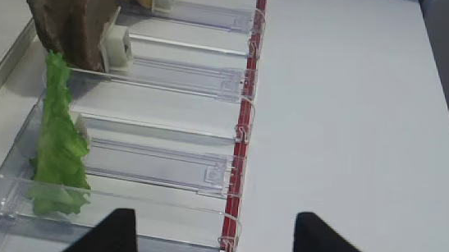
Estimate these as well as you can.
Question: Which way, right or left in the camera view, would the lettuce at pixel (x=57, y=144) need to slide to close the horizontal gap with the red strip at pixel (x=239, y=169)?
Answer: right

Question: If this photo were flipped vertically, would the lettuce at pixel (x=57, y=144) appear on the right or left side of the gripper?
Answer: left

